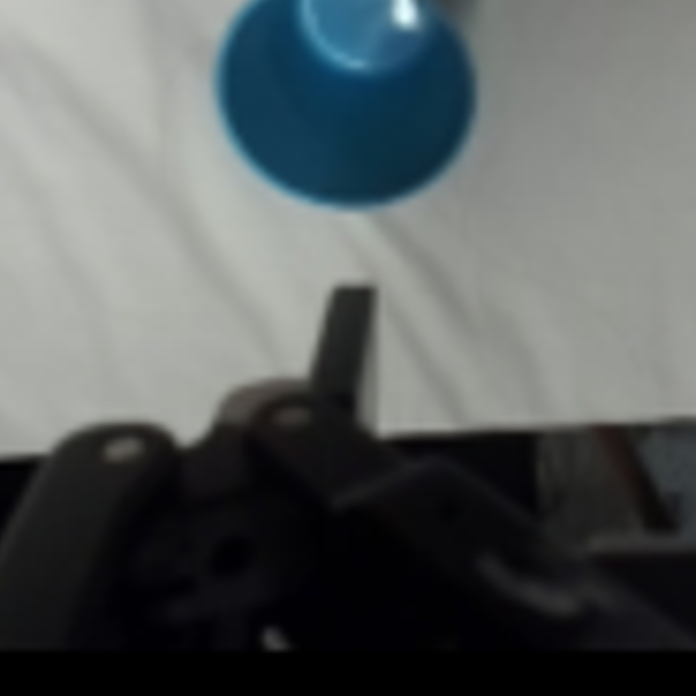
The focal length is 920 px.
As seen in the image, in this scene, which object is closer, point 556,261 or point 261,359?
point 556,261

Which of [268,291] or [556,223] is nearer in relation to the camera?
[556,223]

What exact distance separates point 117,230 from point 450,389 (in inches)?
6.65

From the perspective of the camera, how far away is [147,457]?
106 mm

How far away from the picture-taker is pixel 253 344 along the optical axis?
442 millimetres

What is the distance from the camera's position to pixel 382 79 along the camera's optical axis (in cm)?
34.0

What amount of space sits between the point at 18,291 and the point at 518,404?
0.777ft

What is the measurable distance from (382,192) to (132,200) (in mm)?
145

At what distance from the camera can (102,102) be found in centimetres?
37.5

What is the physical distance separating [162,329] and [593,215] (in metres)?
0.20

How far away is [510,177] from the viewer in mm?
373

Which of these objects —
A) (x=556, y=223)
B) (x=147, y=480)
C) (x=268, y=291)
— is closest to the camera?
(x=147, y=480)

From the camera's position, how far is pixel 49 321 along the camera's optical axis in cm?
44.8

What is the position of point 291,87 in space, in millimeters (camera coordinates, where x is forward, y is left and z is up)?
(326, 21, 94)

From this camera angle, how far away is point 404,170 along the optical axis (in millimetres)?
301

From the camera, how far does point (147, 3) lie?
34.6cm

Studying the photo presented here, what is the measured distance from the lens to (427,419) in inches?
18.06

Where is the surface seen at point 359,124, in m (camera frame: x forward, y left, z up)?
(0.329, -0.004, 0.081)

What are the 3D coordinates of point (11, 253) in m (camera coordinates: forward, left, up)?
(0.426, 0.148, 0.044)

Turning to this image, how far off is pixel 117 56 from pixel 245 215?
0.275ft

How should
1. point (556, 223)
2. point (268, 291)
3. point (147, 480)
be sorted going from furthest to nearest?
1. point (268, 291)
2. point (556, 223)
3. point (147, 480)

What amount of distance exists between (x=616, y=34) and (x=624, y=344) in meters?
0.15
